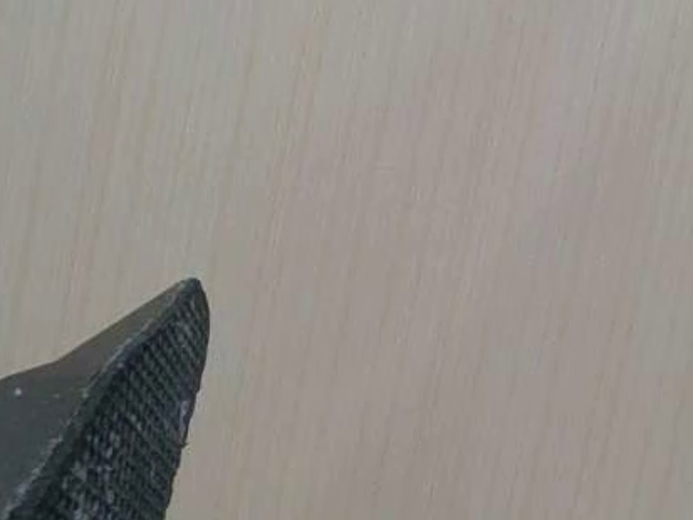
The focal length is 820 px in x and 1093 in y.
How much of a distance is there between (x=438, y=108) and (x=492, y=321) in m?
0.156

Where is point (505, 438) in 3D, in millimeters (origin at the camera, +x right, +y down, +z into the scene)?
(154, 130, 775)

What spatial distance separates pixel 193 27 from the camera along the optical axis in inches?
29.58

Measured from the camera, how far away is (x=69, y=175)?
0.811 m

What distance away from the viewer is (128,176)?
798 mm

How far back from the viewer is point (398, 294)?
2.513ft

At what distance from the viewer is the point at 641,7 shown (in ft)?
2.248

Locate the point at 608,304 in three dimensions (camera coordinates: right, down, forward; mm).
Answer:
(240, 31, 724)

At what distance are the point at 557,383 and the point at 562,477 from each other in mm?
76

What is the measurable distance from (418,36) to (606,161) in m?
0.185

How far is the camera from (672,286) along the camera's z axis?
725mm

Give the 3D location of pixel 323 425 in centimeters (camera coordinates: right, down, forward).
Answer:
(-2.0, 12.2, 81.4)

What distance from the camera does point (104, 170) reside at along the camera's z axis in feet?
2.629

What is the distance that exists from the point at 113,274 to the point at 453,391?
336 mm

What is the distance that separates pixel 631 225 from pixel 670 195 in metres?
0.044

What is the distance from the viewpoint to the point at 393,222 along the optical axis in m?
0.751

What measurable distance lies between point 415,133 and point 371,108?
42mm

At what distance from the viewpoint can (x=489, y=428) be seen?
0.777 m
